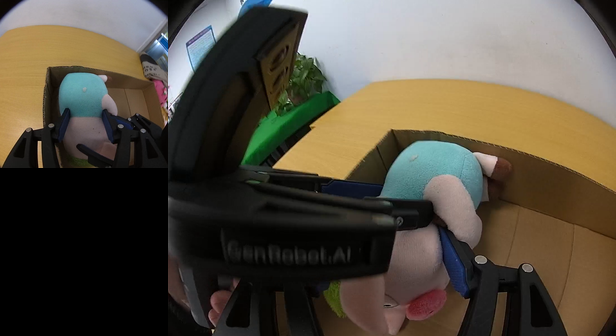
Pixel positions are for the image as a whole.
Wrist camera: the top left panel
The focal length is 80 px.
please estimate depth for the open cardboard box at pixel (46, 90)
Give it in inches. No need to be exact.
5 in
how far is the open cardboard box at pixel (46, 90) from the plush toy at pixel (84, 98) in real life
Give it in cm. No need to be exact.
7 cm
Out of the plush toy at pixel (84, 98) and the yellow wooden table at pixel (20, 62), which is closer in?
the plush toy
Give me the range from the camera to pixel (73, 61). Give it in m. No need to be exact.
0.28 m
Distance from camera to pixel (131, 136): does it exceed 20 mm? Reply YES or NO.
YES
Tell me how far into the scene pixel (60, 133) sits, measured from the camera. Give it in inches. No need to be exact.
3 in
